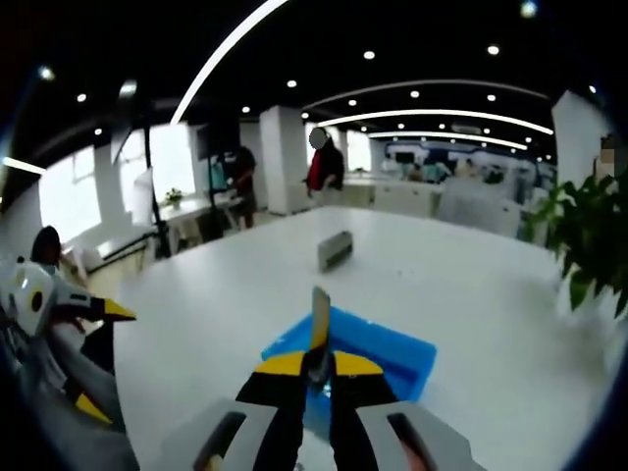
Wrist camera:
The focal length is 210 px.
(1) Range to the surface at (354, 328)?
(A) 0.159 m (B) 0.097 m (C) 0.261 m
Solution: C
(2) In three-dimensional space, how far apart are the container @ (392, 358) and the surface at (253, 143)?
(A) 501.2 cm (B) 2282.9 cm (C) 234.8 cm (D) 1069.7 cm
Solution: A
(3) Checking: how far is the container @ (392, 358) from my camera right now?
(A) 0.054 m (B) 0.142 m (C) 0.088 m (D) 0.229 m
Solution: D
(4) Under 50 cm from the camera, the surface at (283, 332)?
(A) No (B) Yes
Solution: B
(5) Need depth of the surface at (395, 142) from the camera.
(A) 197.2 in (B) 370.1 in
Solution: A
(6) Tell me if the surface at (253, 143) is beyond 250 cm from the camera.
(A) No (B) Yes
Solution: B
